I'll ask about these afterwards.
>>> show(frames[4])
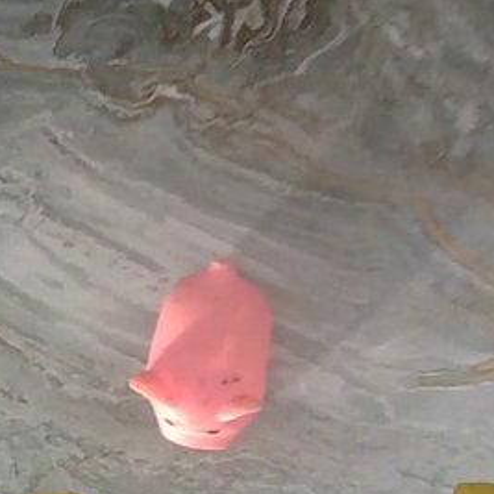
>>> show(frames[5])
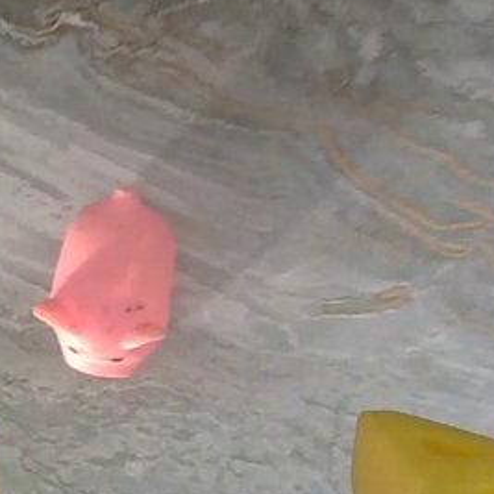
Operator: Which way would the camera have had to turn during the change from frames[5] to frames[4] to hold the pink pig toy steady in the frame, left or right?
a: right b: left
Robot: a
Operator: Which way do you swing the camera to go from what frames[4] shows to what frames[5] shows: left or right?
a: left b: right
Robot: b
